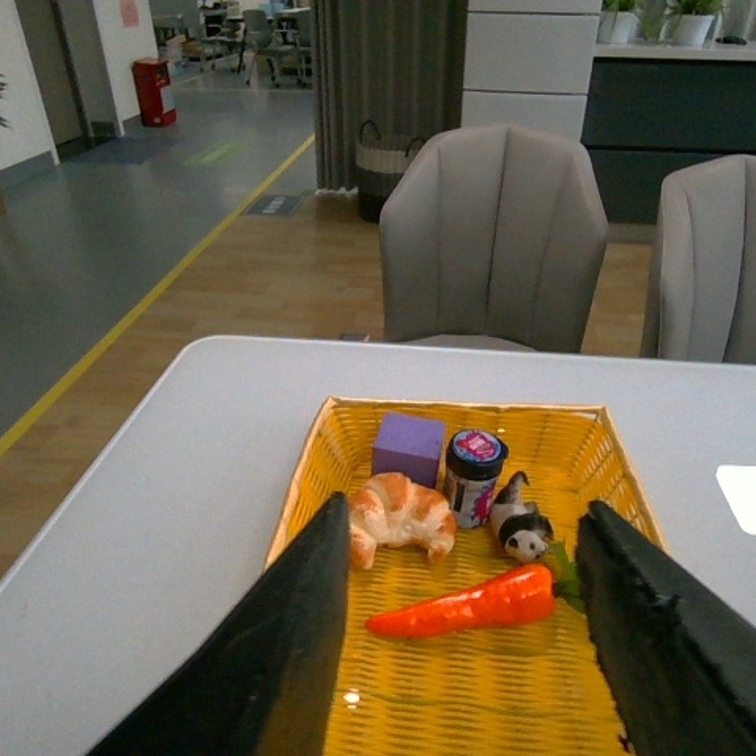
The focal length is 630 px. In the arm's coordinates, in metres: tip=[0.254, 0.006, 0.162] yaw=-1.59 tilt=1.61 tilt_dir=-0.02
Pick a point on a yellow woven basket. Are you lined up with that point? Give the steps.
Yellow woven basket: pixel (311, 473)
Where the gripper would land, going straight down: below the image
Error right in the image ≈ -0.077 m
Error up in the image ≈ 0.359 m
Image right, in the arm's axes = (cos(yaw), sin(yaw)) = (cos(-1.59), sin(-1.59)) = (-0.019, -1.000)
Image up, in the arm's axes = (-sin(yaw), cos(yaw)) = (1.000, -0.019)
Move = error right · image right + error up · image up = -0.077 · (-0.019, -1.000) + 0.359 · (1.000, -0.019) = (0.360, 0.070) m
New position = tip + move = (0.254, 0.006) + (0.360, 0.070) = (0.614, 0.076) m
Distance to move = √(0.360² + 0.070²) = 0.367 m
Lined up (within 0.02 m)? 0.367 ≥ 0.02, so no
